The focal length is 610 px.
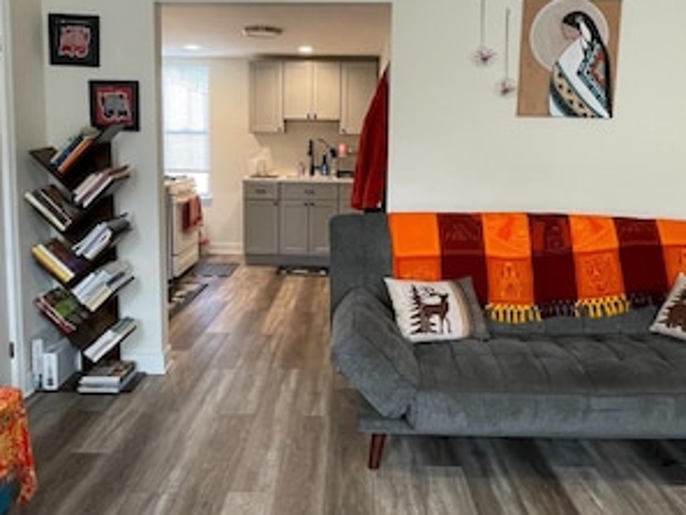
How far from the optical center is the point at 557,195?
323 centimetres

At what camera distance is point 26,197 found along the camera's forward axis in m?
2.96

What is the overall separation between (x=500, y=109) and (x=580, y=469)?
1.75 meters

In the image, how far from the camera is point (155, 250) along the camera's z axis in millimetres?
3389

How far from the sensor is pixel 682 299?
2.74 metres

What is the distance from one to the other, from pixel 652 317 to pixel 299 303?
280 cm

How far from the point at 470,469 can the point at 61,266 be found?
212cm

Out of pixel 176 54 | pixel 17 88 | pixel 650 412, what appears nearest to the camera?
pixel 650 412

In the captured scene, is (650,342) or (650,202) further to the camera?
(650,202)

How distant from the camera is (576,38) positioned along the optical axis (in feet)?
9.96

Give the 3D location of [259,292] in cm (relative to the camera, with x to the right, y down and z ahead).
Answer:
(-72, 27, 534)

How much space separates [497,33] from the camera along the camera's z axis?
10.0ft

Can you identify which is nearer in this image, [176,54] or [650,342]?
[650,342]

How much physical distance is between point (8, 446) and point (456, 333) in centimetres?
174

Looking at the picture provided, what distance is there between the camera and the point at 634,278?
2.89 metres

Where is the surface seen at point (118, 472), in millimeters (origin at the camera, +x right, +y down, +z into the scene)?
(-884, 833, 2475)

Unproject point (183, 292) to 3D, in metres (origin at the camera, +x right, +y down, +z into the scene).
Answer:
(-1.38, 0.27, 5.28)

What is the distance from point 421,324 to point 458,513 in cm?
75

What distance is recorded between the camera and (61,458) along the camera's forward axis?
2574 mm

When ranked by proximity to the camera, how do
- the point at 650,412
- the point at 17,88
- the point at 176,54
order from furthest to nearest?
the point at 176,54 → the point at 17,88 → the point at 650,412

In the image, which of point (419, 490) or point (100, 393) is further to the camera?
point (100, 393)

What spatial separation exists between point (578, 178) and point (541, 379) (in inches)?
52.8

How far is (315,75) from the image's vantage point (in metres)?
6.23
